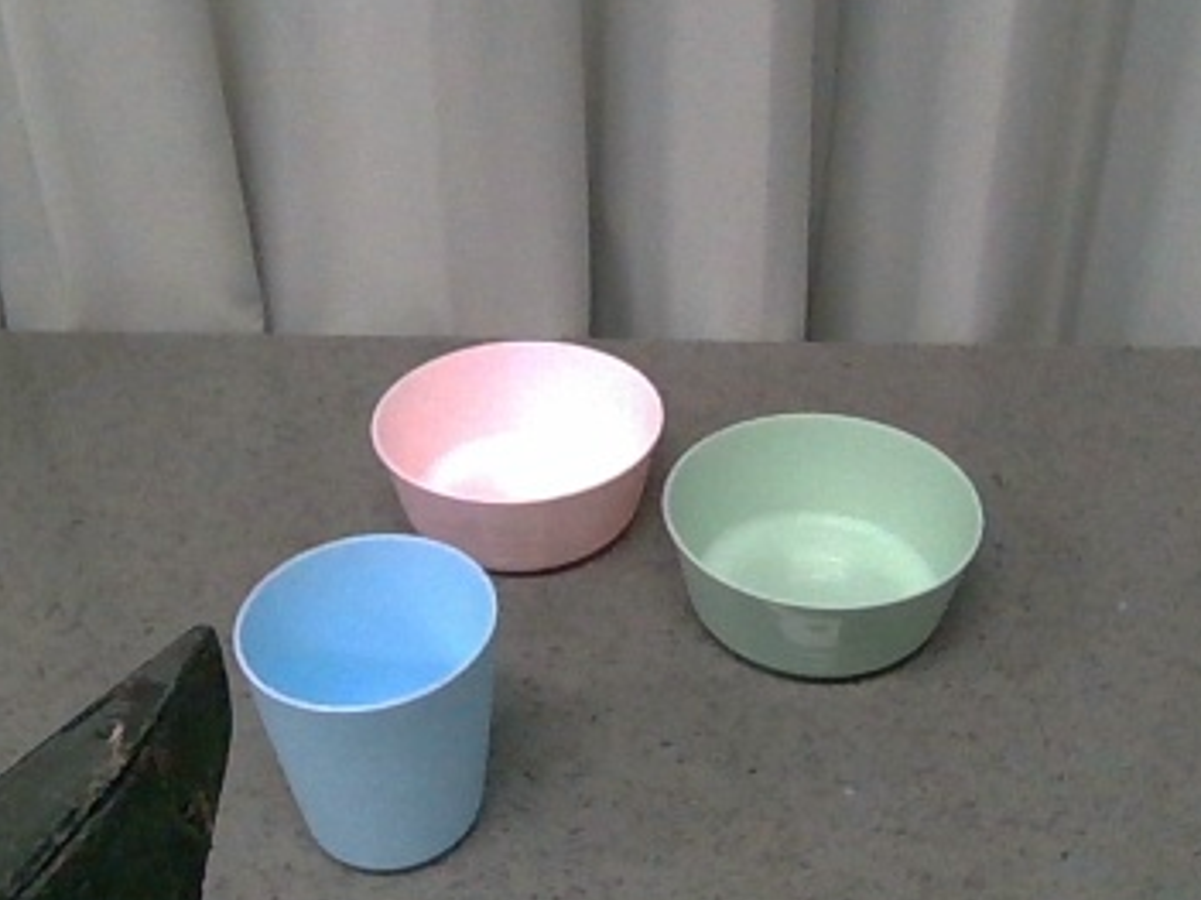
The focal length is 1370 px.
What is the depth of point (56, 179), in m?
0.66
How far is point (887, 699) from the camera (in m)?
0.48
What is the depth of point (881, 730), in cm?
47.0
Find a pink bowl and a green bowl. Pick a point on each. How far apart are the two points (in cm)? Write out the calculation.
Pink bowl: at (514, 446), depth ≈ 60.9 cm
Green bowl: at (826, 532), depth ≈ 55.5 cm
Gap across the image ≈ 13.5 cm
Depth gap = 60.9 − 55.5 = 5.4 cm
Distance = √(gap across the image² + depth gap²) = √(13.5² + 5.4²) = 14.5 cm
